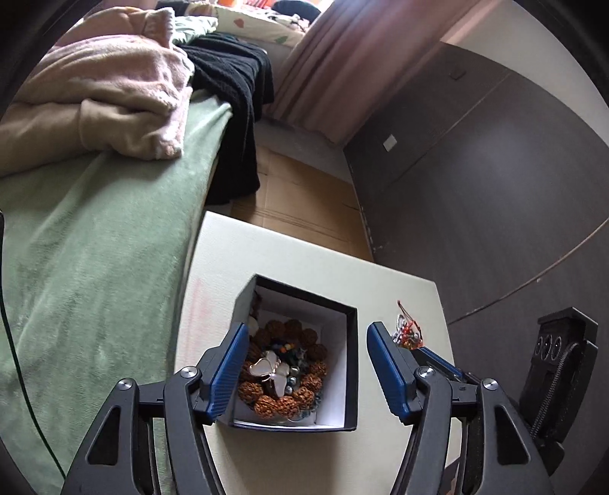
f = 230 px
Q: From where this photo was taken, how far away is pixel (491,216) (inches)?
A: 23.4 in
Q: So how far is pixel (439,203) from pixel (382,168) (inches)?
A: 18.5 in
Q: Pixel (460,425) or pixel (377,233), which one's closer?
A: pixel (460,425)
